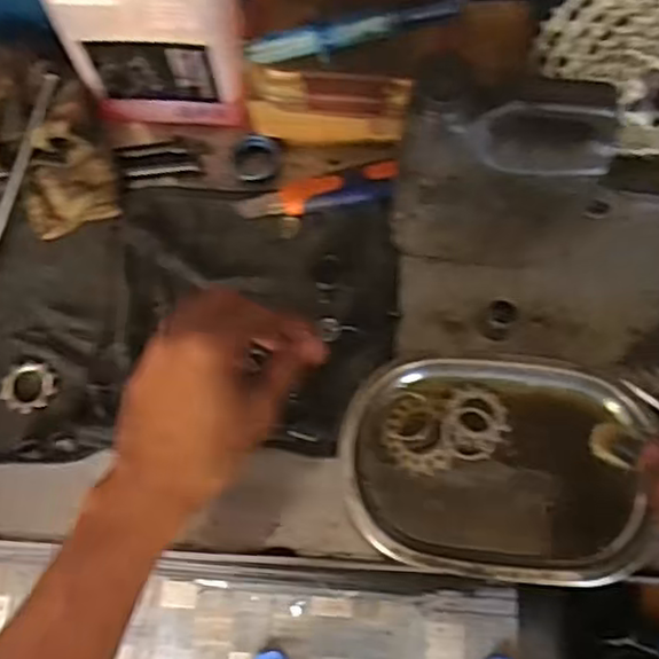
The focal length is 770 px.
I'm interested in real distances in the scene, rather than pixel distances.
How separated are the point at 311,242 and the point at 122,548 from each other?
0.307 m

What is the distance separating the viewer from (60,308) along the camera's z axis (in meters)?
0.606

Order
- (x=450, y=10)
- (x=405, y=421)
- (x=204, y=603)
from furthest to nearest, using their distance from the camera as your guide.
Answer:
(x=204, y=603) → (x=405, y=421) → (x=450, y=10)

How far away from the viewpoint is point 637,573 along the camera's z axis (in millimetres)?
503

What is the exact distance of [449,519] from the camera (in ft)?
1.818

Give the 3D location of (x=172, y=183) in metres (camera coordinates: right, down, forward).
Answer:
(-0.131, -0.121, 0.638)

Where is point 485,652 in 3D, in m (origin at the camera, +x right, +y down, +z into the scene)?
(0.249, 0.516, 1.220)

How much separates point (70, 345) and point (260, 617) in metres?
0.875

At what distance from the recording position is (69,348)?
23.13 inches

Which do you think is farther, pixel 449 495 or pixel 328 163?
pixel 328 163

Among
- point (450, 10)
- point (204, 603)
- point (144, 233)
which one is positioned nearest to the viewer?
point (450, 10)

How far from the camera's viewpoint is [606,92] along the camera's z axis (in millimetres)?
436

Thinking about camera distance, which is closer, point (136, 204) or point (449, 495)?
point (449, 495)

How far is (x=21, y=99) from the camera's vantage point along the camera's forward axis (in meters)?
0.612

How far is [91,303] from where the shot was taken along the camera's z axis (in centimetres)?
60.9

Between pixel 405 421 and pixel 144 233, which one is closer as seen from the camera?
pixel 405 421

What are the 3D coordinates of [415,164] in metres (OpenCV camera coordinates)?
(0.055, -0.105, 0.487)

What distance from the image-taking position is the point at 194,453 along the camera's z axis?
0.396 meters

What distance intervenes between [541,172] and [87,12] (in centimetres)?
32.2

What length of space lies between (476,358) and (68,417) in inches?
12.11

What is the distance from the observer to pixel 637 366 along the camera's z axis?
1.887ft

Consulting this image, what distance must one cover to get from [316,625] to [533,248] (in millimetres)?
956

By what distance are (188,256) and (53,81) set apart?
177 mm
